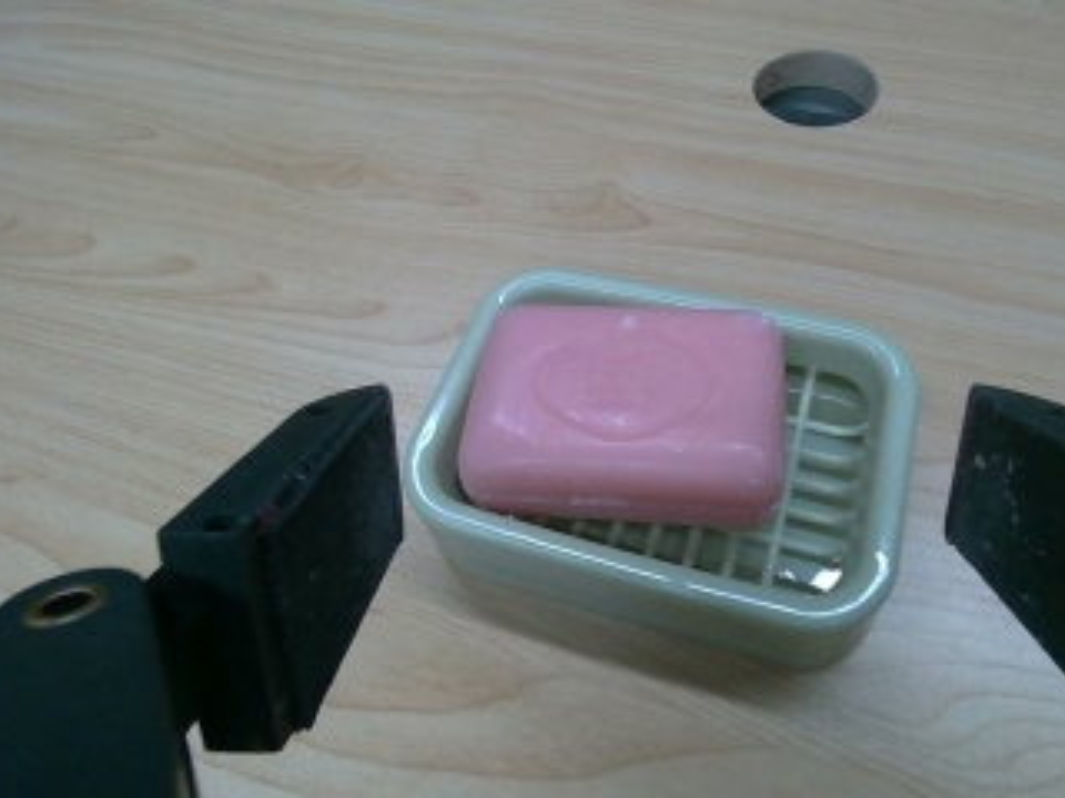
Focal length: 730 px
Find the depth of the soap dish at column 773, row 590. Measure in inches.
About 6.3 in.

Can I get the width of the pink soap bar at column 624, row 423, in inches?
About 2.1 in.

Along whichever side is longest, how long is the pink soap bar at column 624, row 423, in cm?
About 7.6 cm.

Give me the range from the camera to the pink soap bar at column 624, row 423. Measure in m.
About 0.170 m.

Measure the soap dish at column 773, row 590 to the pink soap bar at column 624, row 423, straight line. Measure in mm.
About 50 mm.

